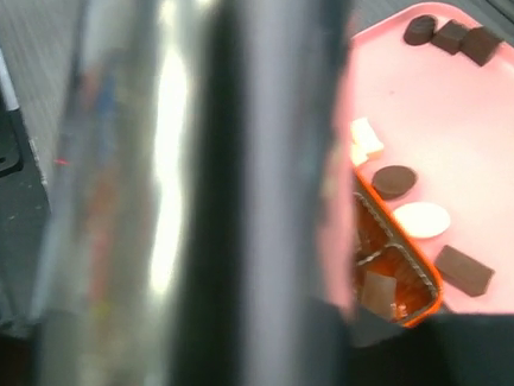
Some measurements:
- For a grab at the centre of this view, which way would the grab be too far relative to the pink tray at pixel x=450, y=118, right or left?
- left
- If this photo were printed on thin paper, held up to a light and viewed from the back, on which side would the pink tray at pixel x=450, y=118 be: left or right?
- left
